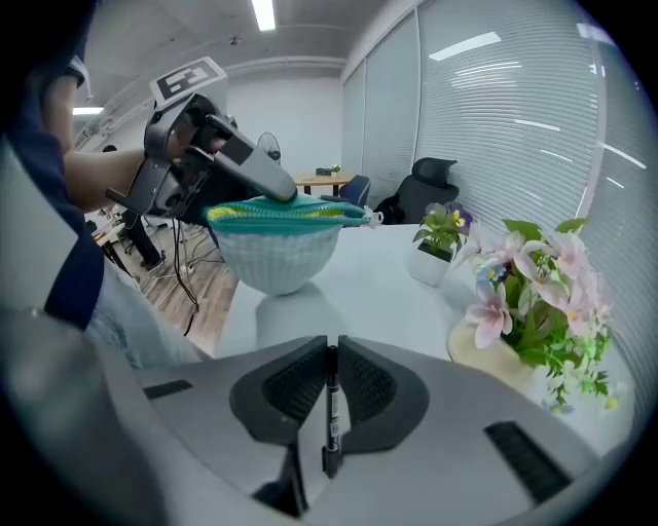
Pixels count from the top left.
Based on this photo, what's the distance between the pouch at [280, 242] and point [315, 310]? 13.9 centimeters.
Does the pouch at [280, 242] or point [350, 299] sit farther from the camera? Point [350, 299].
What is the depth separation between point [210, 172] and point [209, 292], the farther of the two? 109.9 centimeters.
